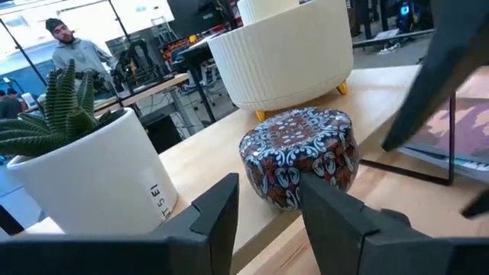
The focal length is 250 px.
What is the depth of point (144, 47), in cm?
227.4
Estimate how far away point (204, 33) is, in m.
2.625
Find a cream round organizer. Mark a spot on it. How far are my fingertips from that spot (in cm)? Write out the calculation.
Where the fingertips would meet: at (269, 183), depth: about 11.0 cm
Cream round organizer: at (284, 56), depth: about 21.5 cm
Forward = object depth - fingertip depth = 21.5 - 11.0 = 10.5 cm
Right of the fingertips: about 2.3 cm
Down from the fingertips: about -9.2 cm
Total distance = sqrt(forward^2 + right^2 + down^2) = sqrt(10.5^2 + 2.3^2 + (-9.2)^2) = 14.1 cm
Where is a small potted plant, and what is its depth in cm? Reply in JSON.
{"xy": [87, 167], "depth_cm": 13.4}
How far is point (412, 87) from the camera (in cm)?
10.9
